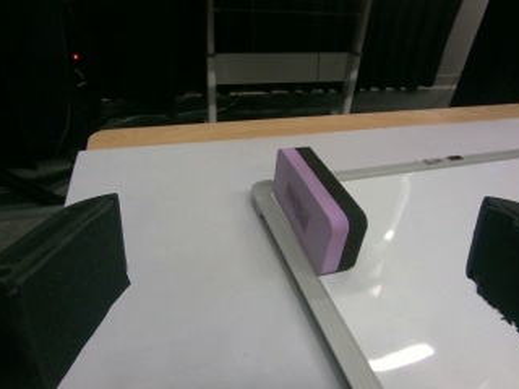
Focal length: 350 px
- Measure longest side of the eraser @ 323,213.
[A] 3.2 cm [B] 7.3 cm [C] 10.9 cm [D] 4.9 cm
- C
